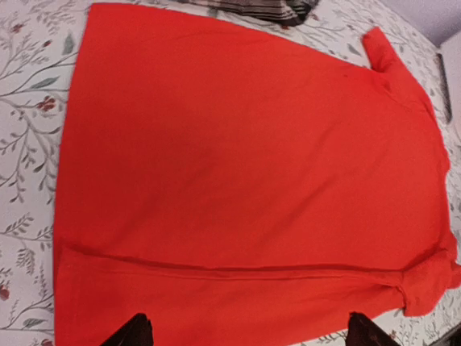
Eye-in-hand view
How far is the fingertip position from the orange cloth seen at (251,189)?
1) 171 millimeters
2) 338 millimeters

1) 171 millimeters

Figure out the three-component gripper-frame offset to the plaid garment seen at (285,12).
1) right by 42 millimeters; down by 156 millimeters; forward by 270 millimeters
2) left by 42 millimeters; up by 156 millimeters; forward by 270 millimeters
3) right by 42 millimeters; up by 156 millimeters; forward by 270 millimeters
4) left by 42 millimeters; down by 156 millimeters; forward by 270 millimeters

3) right by 42 millimeters; up by 156 millimeters; forward by 270 millimeters

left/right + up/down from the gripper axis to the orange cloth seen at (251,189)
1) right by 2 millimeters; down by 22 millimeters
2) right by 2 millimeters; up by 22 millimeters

1) right by 2 millimeters; down by 22 millimeters

